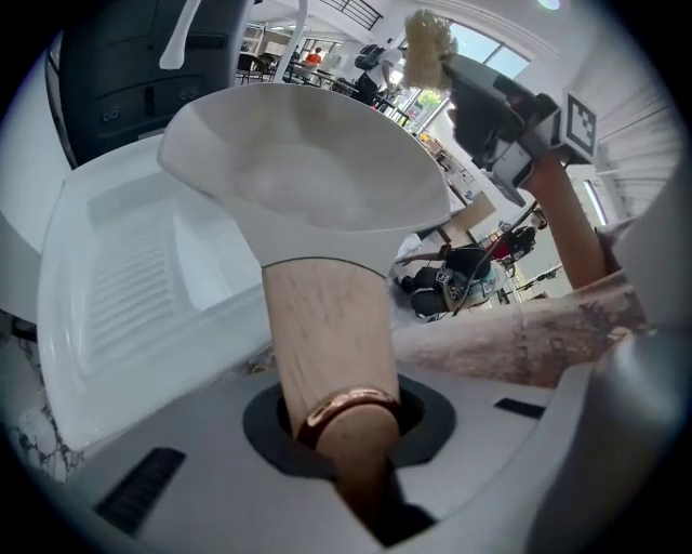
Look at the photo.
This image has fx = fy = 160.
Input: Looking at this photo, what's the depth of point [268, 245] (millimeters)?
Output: It's about 62 mm away.
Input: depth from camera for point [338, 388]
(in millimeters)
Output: 52 mm or so.
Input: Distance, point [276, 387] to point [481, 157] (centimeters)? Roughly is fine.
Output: Roughly 31 cm.
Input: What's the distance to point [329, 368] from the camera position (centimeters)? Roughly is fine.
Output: 5 cm or so.
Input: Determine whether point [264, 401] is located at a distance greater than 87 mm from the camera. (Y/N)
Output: N
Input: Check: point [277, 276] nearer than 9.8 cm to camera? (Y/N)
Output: Y
